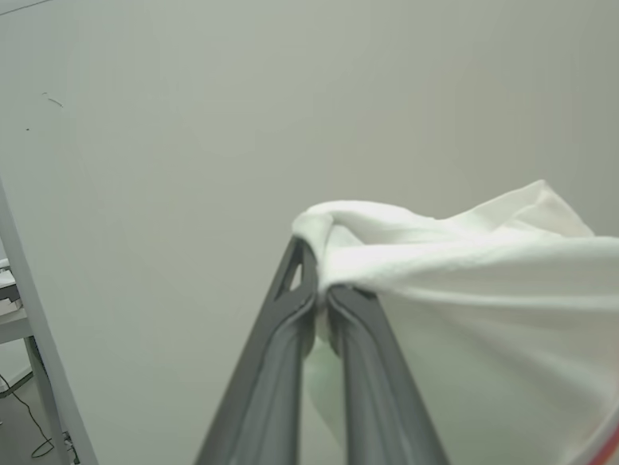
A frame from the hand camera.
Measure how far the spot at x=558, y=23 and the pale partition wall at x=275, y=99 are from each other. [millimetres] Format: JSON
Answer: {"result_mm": 450}
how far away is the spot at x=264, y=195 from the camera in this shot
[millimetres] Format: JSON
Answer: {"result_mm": 594}
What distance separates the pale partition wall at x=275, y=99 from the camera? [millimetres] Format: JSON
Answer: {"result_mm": 574}
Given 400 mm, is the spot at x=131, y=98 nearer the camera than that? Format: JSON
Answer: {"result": false}
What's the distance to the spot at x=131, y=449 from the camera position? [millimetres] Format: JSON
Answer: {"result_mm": 647}
